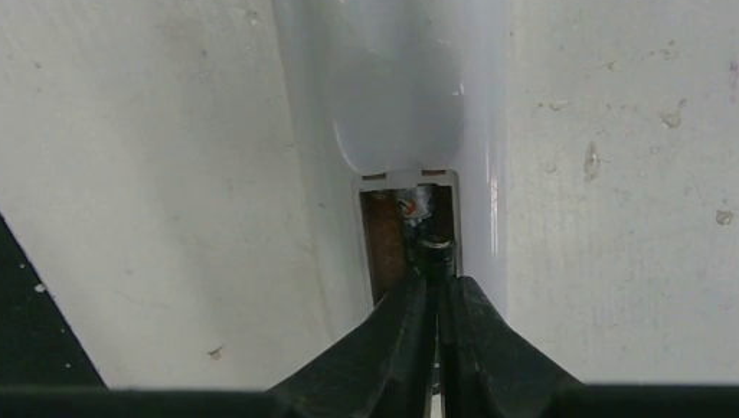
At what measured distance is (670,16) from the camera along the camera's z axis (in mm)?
142

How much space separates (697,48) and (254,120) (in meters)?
0.11

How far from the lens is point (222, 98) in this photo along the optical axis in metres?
0.16

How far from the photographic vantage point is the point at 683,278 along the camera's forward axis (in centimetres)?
17.9

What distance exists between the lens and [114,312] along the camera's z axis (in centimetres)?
19.2

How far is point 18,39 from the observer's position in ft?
0.50

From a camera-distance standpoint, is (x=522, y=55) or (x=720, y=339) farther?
(x=720, y=339)

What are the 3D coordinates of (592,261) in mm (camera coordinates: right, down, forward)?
(66, 15, 177)

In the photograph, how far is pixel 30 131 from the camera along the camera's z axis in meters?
0.17

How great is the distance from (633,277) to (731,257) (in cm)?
3.0

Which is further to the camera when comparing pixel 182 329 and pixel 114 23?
pixel 182 329

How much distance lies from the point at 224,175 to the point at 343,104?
0.05 m

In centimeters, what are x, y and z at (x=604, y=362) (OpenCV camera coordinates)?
(7.7, 5.0, 19.5)

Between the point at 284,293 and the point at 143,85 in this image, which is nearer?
the point at 143,85

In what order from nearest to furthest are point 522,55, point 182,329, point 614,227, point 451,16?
point 451,16, point 522,55, point 614,227, point 182,329

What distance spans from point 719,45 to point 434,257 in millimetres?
88

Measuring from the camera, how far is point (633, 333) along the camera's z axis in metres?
0.19

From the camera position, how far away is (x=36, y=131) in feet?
0.54

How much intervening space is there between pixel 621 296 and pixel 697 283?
0.02m

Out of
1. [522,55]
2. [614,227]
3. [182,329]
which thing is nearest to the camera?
[522,55]

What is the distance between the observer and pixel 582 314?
0.19 meters

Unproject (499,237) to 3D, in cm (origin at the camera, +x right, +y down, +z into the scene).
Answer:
(3.6, 0.8, 17.1)

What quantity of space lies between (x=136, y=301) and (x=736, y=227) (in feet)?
0.57
